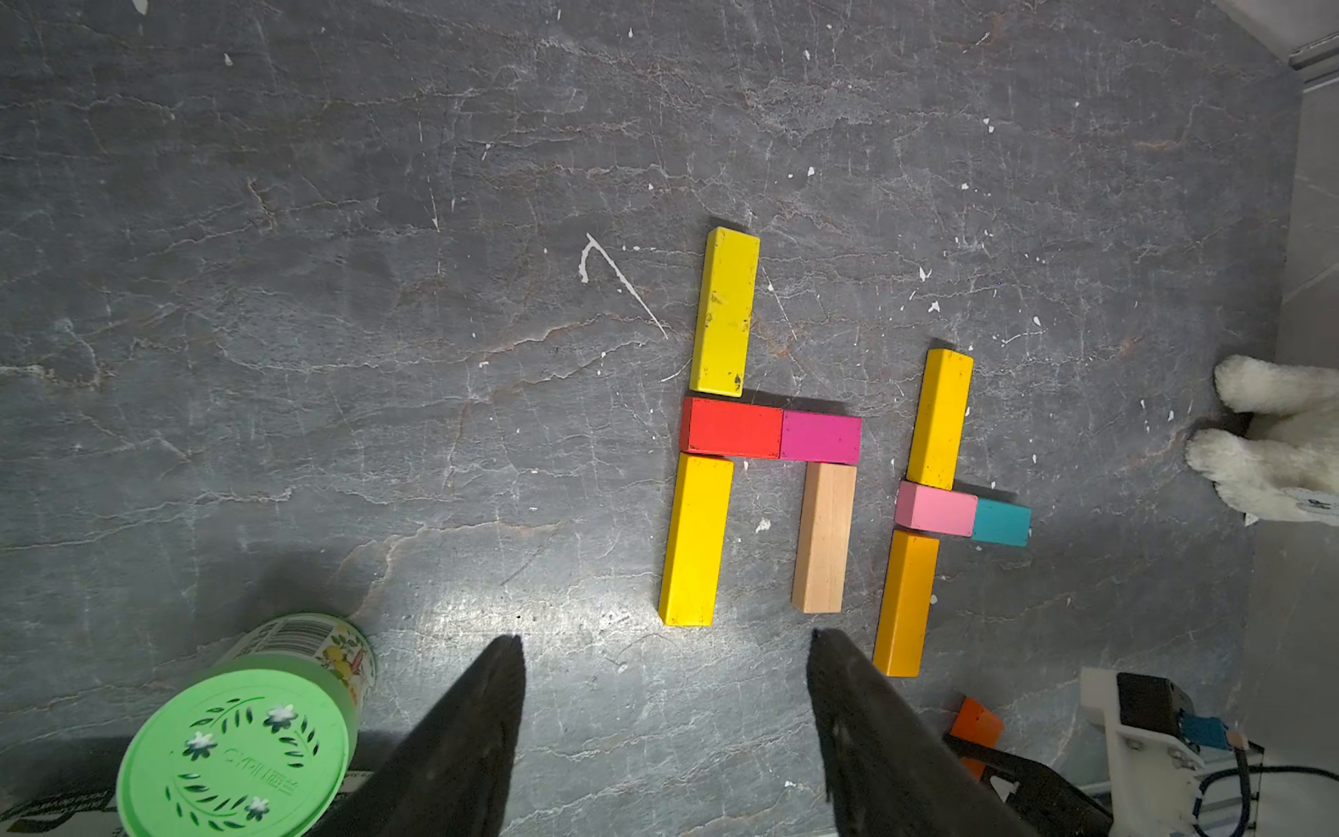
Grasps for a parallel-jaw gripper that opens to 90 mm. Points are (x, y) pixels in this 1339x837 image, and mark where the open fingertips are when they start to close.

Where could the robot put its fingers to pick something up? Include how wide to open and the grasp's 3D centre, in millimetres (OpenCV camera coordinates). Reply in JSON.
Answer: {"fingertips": [[962, 551], [969, 479]], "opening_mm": 50, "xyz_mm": [222, 79, 349]}

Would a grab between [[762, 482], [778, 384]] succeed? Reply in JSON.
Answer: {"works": true}

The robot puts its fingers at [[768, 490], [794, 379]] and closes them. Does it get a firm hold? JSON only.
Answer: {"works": true}

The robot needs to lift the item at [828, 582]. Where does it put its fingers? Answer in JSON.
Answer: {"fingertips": [[653, 507], [736, 510]]}

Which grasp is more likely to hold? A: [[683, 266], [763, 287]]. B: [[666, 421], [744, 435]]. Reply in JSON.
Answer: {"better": "A", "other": "misses"}

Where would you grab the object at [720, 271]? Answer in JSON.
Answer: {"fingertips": [[679, 307], [757, 324]]}

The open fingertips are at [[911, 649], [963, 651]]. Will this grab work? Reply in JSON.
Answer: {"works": false, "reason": "finger_hits_object"}

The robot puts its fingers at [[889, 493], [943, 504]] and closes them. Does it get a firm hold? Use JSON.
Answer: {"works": false, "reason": "misses"}

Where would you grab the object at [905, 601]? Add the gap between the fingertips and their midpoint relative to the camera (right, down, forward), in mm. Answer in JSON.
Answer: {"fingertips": [[859, 594], [939, 605]], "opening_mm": 75, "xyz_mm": [164, 131, 330]}

